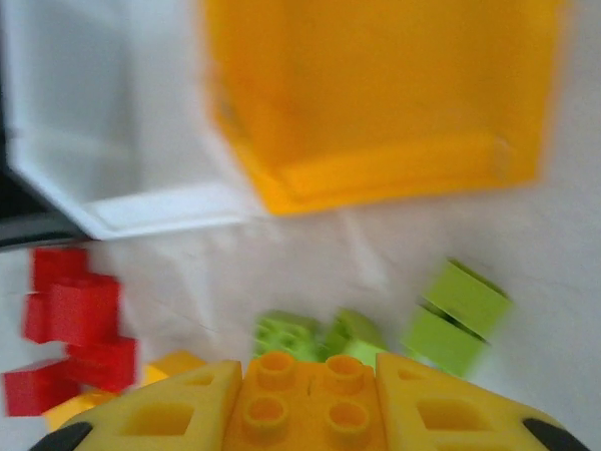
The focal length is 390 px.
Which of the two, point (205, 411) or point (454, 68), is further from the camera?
point (454, 68)

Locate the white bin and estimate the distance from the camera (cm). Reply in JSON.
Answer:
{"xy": [111, 127], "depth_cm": 25.2}

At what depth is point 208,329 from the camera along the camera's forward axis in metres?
0.252

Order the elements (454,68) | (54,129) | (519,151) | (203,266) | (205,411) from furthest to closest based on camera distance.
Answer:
(203,266), (54,129), (454,68), (519,151), (205,411)

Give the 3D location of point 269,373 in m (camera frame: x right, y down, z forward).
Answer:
(-0.006, 0.030, 0.079)

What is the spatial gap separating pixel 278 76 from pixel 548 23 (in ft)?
0.400

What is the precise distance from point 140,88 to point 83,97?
4.3cm

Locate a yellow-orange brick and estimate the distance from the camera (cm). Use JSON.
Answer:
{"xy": [304, 418], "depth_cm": 7.2}

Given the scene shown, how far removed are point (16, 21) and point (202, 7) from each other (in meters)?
0.120

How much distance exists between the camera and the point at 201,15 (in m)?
0.156

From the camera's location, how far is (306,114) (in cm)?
21.9

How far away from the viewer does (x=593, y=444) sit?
0.176m

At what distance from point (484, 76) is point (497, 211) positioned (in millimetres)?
65

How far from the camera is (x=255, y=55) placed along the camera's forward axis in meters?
0.181

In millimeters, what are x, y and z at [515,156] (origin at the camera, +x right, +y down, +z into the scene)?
(80, -26, 147)

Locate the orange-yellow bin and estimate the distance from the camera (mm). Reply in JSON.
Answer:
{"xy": [382, 88], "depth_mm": 206}

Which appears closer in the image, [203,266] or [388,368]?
[388,368]

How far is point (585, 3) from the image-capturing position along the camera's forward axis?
6.97 inches

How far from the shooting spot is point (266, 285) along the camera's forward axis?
0.236 meters

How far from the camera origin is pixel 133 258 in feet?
0.902
